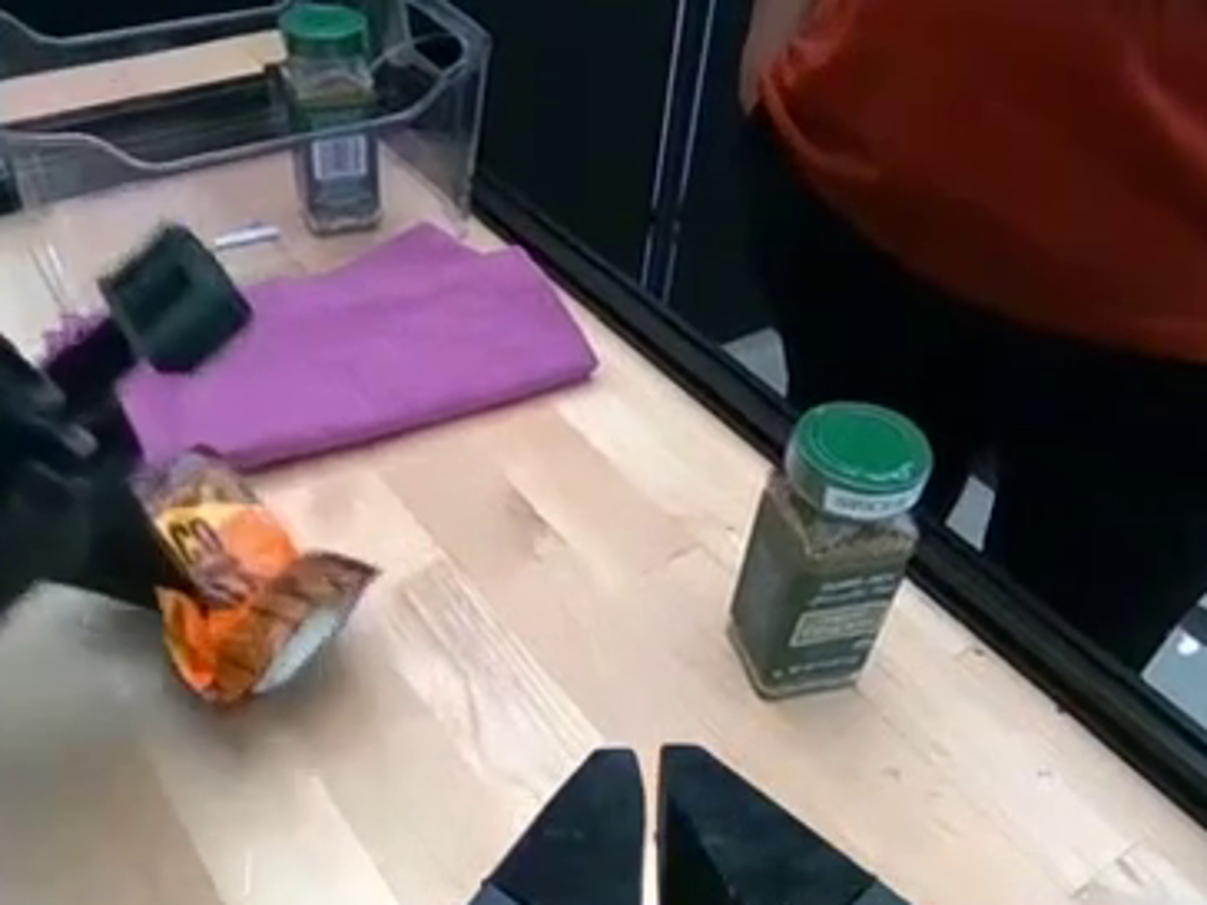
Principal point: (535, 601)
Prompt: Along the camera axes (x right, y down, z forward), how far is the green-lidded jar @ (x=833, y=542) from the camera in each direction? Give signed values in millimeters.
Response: (95, -20, 349)

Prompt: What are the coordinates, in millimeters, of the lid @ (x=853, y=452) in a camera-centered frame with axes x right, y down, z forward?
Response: (100, -48, 342)

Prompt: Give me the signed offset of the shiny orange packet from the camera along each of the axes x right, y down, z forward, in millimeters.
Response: (-95, 5, 361)

